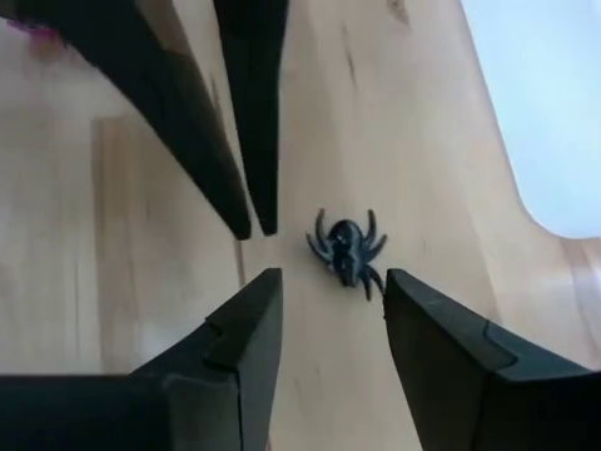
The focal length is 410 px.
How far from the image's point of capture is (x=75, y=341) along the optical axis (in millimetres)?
121

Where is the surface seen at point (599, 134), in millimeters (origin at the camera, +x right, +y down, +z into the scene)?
(127, -39, 171)

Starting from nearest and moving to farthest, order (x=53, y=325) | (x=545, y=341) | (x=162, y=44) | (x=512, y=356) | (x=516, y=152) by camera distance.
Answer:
(x=512, y=356) < (x=162, y=44) < (x=53, y=325) < (x=545, y=341) < (x=516, y=152)

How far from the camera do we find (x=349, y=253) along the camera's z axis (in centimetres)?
13.6

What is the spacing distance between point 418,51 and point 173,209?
120mm

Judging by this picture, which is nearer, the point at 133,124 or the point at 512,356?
the point at 512,356

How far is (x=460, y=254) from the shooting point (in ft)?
0.48

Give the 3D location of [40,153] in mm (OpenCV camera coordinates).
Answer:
(-87, -24, 136)

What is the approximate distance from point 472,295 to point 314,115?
0.285 ft

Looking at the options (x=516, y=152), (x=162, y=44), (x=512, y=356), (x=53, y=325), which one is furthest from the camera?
(x=516, y=152)

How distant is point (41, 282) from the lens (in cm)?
12.4

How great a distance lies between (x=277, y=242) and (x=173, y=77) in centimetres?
6.6

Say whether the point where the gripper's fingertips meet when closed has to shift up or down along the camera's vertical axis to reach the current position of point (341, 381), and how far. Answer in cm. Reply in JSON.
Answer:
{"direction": "down", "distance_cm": 3.1}

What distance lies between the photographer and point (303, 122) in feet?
0.50

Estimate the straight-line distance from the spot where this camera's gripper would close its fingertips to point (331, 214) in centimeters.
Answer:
4.1

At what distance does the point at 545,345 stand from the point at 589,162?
0.08m

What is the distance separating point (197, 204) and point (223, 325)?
0.07 metres

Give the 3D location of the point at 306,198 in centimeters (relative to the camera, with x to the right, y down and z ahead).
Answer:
(0.2, -1.0, 14.5)

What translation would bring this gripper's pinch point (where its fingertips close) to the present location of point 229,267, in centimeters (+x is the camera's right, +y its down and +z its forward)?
(-3.4, -0.4, 2.5)

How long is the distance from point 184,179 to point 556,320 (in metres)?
0.14

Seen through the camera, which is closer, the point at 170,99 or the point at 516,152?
the point at 170,99

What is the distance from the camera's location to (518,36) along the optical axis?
0.18 metres

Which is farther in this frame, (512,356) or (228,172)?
(228,172)

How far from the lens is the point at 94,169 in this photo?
137mm

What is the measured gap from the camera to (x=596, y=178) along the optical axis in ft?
0.54

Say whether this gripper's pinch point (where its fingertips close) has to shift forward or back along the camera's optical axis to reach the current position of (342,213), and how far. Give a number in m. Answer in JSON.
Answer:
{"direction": "forward", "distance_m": 0.036}

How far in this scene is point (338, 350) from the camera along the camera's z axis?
0.13 metres
